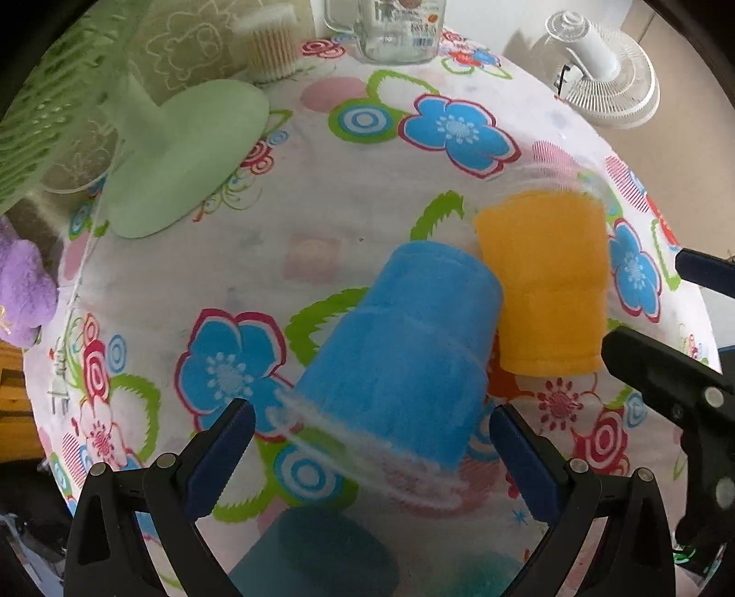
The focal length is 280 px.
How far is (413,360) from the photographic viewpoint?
3.08 inches

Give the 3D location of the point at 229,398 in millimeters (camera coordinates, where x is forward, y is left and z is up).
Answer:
(135, 76, -42)

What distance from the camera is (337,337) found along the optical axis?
3.61 inches

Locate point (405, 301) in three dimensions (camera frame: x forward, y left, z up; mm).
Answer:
(89, -11, 6)

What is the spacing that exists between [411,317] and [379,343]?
0.041 feet

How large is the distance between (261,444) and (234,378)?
0.126ft

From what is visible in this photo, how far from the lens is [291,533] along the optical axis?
9.1cm

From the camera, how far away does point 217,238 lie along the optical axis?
0.499 feet

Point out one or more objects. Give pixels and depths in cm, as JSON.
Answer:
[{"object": "orange cup", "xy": [547, 285], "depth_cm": 9.0}, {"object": "counter", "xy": [294, 257], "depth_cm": 14.8}, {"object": "blue cup", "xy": [404, 363], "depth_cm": 7.8}]

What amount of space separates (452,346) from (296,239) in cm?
10.9

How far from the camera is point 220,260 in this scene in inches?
5.87

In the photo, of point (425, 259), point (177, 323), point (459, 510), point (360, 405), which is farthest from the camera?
point (177, 323)

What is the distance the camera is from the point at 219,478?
74 millimetres

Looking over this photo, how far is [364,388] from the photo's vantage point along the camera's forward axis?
0.250 ft

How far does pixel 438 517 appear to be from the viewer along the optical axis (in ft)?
0.399

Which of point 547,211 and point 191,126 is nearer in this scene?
point 547,211

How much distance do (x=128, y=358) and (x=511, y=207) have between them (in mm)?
236

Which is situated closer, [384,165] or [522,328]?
[522,328]
